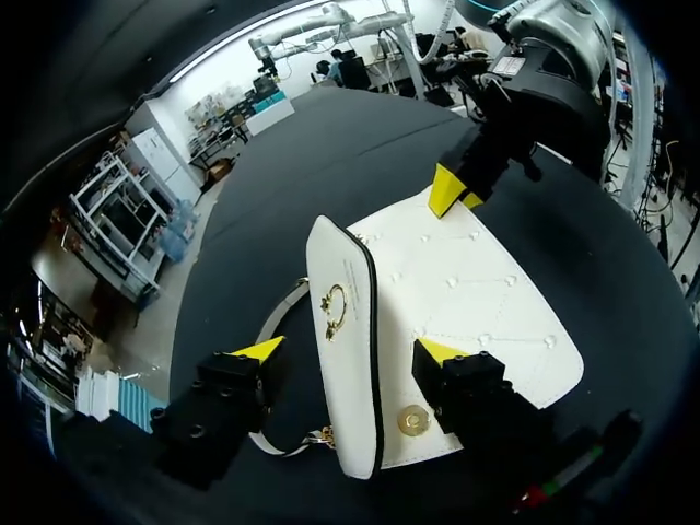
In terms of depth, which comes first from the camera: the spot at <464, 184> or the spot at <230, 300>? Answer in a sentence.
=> Of the spot at <464, 184> and the spot at <230, 300>, the one in front from the camera's view is the spot at <464, 184>.
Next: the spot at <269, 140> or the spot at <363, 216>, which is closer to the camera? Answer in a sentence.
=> Between the spot at <363, 216> and the spot at <269, 140>, the nearer to the camera turns out to be the spot at <363, 216>.
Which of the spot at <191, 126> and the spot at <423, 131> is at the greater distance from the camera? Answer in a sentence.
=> Out of the spot at <191, 126> and the spot at <423, 131>, the one further from the camera is the spot at <191, 126>.
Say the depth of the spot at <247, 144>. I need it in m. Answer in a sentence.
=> Measured from the camera, the spot at <247, 144> is 1.099 m away.
